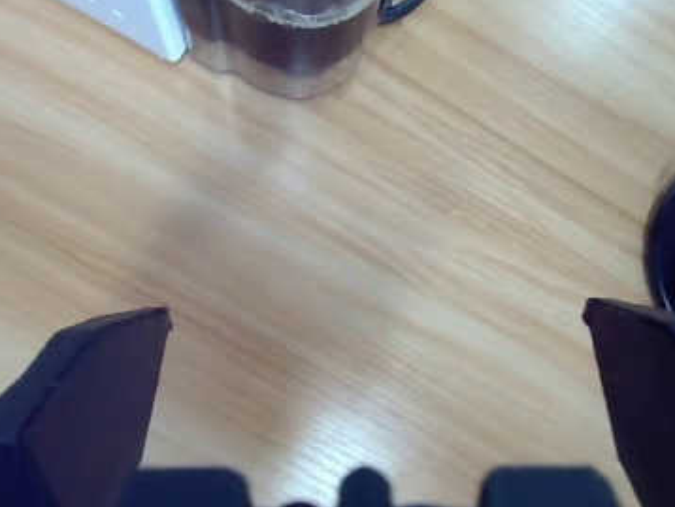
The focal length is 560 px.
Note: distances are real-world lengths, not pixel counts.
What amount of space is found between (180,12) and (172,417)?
159mm

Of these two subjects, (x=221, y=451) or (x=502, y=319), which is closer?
(x=221, y=451)

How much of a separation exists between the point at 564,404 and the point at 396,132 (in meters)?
0.150

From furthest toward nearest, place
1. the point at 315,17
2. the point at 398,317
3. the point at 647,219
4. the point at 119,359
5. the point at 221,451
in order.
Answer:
the point at 647,219 → the point at 398,317 → the point at 221,451 → the point at 315,17 → the point at 119,359

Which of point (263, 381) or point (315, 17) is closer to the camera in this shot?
point (315, 17)

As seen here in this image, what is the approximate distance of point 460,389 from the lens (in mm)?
250

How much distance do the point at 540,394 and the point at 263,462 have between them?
5.20 inches

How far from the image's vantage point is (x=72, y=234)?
24.3 centimetres

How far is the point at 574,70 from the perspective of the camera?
28.5cm

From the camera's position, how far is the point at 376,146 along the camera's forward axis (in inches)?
10.49

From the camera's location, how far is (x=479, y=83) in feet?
0.912

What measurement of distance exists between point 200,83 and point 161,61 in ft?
0.062

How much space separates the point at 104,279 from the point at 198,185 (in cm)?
5.7

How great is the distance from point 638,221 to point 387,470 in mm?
173

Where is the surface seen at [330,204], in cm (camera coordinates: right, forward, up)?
(-0.3, 25.9, 2.2)

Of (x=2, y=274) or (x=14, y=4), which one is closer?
(x=2, y=274)

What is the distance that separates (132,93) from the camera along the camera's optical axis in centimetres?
25.7

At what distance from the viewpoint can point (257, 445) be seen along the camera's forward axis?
23.5 centimetres

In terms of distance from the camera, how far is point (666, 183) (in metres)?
0.281

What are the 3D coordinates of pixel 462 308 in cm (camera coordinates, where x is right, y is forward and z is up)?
(5.8, 25.7, -2.5)

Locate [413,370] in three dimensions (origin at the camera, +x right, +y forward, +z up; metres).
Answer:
(0.035, 0.249, -0.053)

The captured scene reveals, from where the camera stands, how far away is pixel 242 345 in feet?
0.795

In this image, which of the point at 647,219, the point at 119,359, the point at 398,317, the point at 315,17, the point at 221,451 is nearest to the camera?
the point at 119,359
